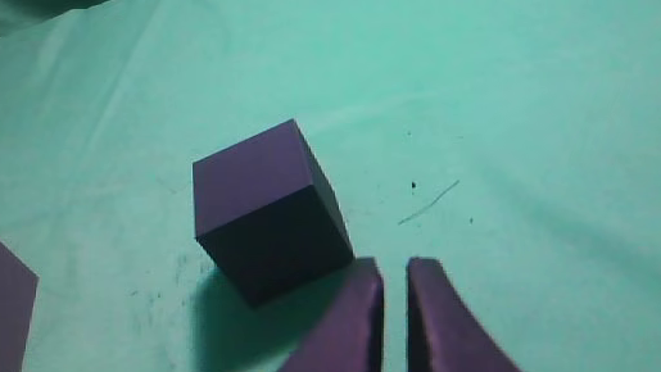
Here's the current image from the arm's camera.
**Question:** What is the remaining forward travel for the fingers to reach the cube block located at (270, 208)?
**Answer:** ~12.9 centimeters

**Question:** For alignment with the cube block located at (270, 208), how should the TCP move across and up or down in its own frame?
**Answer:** 4.8 centimeters left, 7.1 centimeters down

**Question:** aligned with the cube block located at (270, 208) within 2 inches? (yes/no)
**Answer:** no

